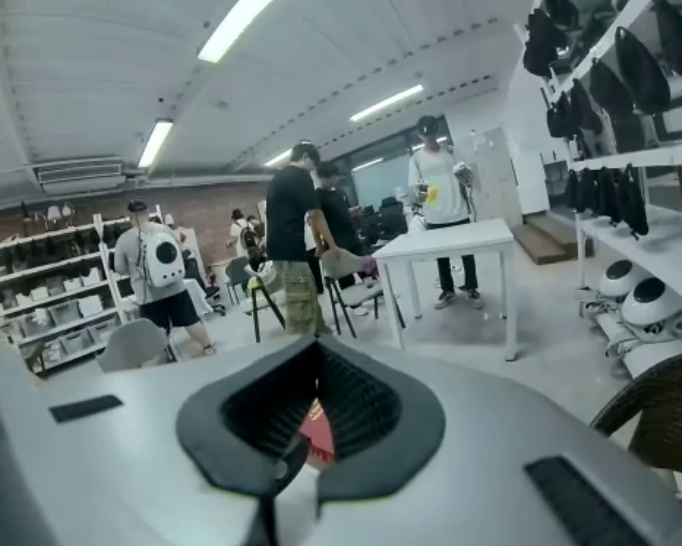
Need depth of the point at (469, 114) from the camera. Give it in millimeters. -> 3296 mm.
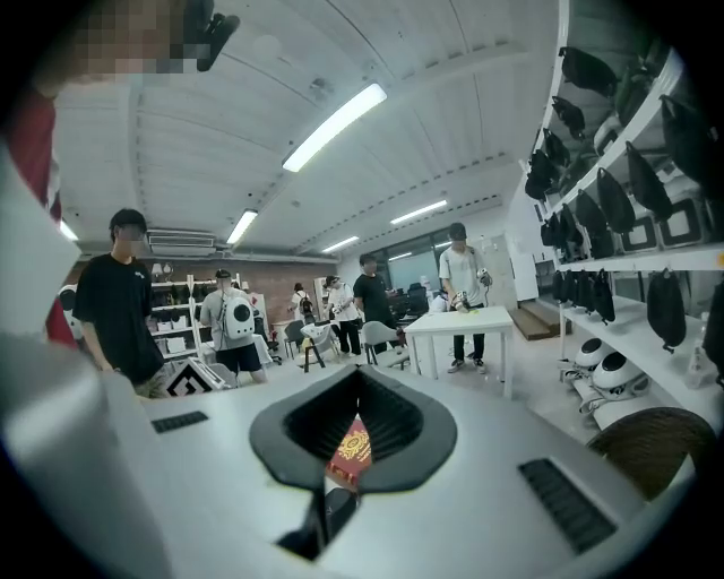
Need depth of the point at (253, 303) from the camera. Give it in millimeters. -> 3633 mm.
